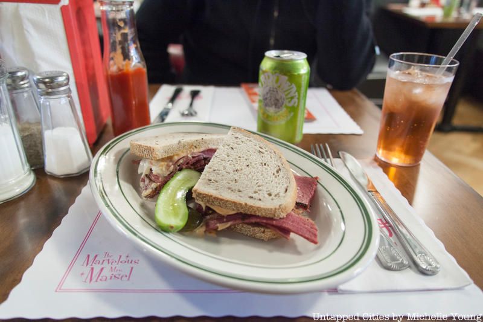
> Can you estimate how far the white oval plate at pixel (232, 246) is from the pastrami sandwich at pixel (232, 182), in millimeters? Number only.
66
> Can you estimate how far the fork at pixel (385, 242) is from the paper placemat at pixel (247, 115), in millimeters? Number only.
359
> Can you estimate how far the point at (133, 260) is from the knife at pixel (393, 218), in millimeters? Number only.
255
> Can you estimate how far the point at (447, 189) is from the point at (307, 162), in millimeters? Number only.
173
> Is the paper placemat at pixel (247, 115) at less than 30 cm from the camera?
No
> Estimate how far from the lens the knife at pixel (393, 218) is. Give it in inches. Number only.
16.9
